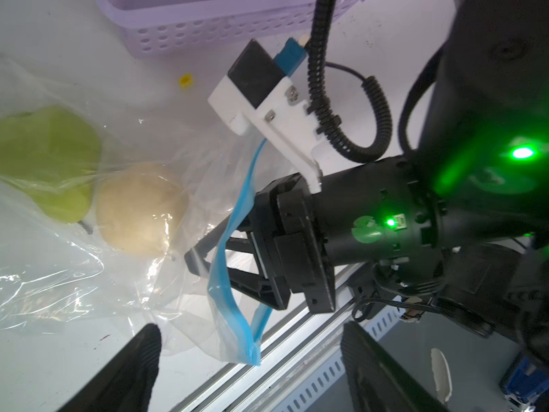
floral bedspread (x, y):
Not in the image
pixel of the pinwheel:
Not in frame
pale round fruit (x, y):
(x=140, y=206)
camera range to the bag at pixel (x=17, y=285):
192 millimetres
